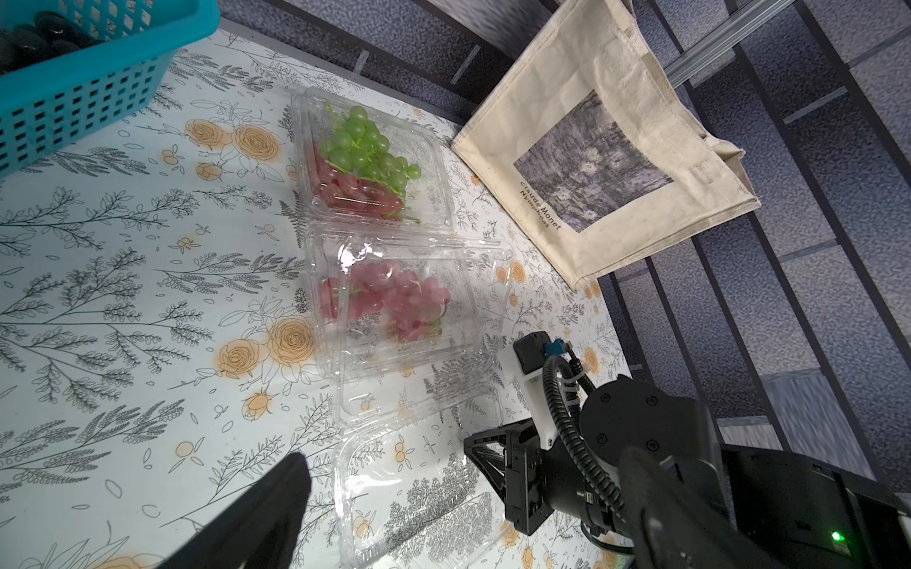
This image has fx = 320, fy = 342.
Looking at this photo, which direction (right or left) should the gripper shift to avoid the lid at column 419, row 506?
right
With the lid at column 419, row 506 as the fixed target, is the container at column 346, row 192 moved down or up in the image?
down
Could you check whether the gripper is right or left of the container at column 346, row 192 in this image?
right
